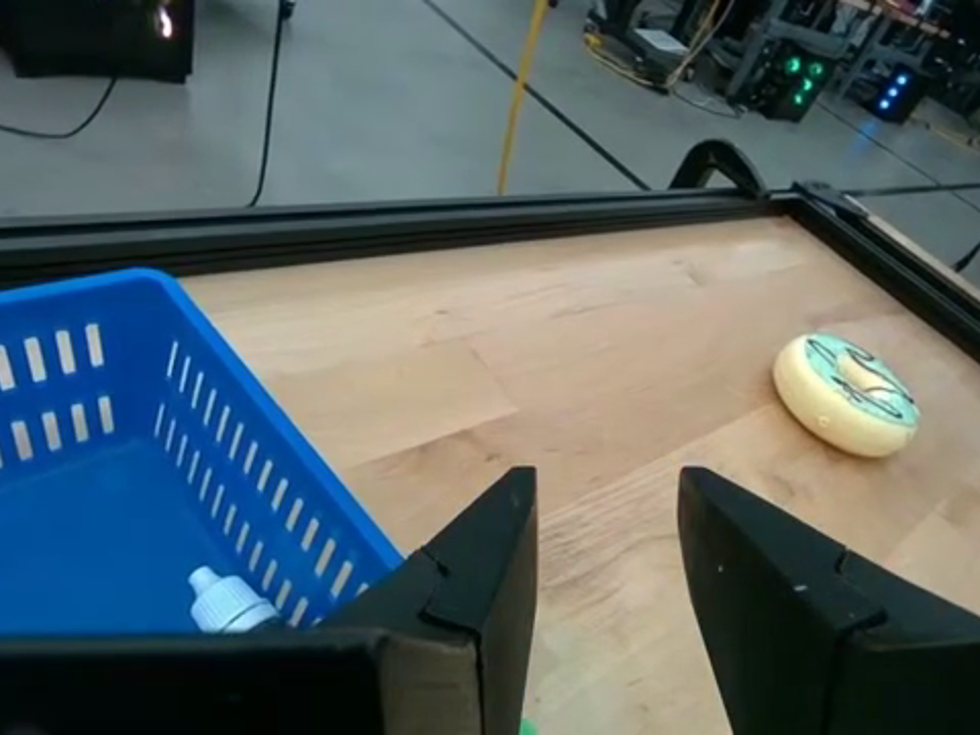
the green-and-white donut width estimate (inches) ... 3
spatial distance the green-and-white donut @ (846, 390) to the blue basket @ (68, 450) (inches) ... 13
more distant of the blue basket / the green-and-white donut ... green-and-white donut
